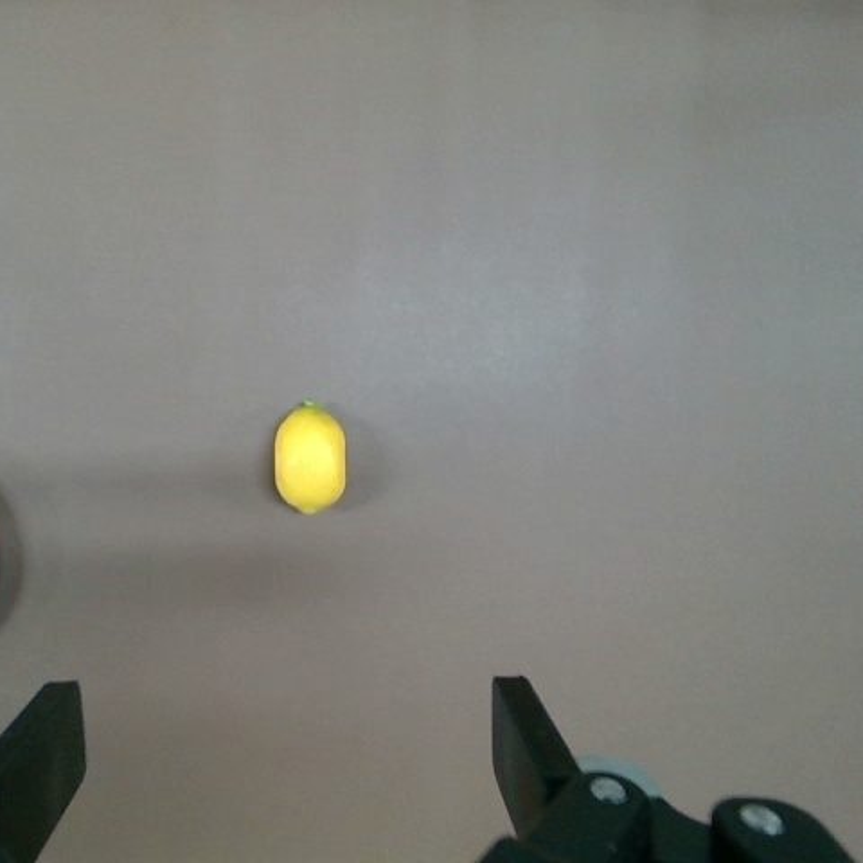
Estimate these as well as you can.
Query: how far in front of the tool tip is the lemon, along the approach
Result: 14.9 inches
